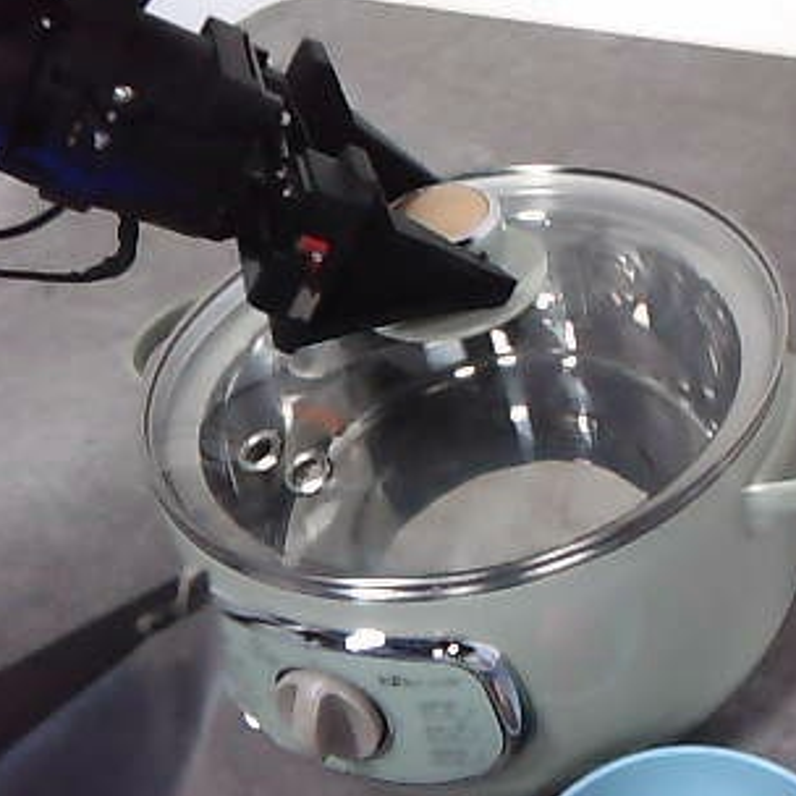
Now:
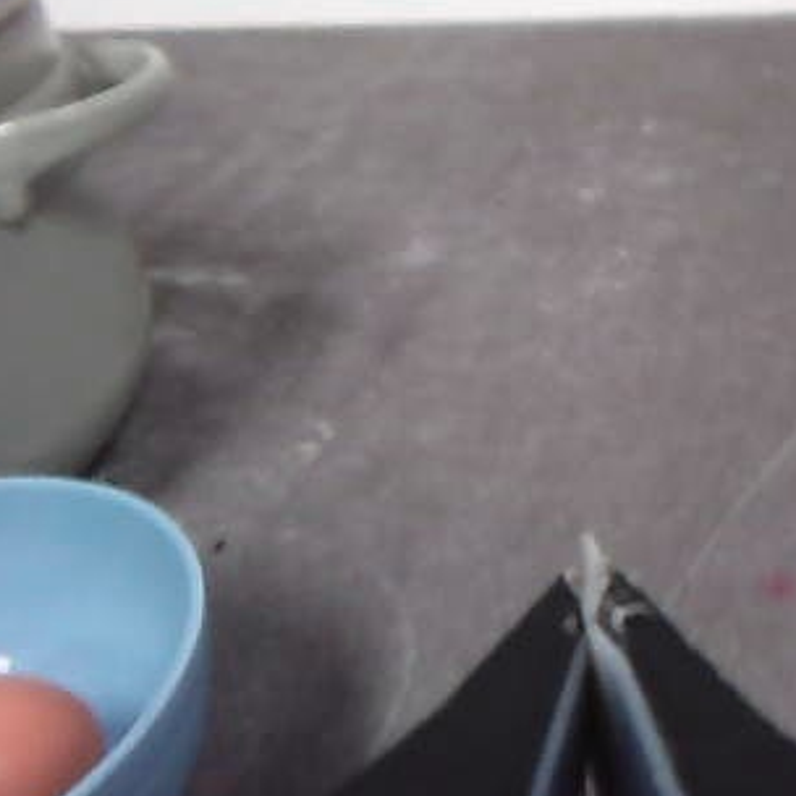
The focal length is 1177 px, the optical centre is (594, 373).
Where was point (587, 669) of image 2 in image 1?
on the gripper
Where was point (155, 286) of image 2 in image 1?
hidden
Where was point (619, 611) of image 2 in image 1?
on the gripper
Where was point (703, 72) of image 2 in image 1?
out of view
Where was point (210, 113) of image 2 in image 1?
out of view
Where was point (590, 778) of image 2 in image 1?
on the gripper
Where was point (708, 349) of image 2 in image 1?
out of view
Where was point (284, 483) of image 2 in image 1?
out of view
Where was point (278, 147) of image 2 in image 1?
out of view
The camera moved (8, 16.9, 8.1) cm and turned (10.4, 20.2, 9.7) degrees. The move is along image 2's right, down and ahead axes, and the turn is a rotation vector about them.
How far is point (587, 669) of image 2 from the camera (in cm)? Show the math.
Match in image 1: it moves with the camera, so can't triangulate
Estimated depth ~ 11.2 cm
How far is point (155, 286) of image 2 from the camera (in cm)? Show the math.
Match in image 1: hidden, so can't triangulate
Estimated depth ~ 48.2 cm
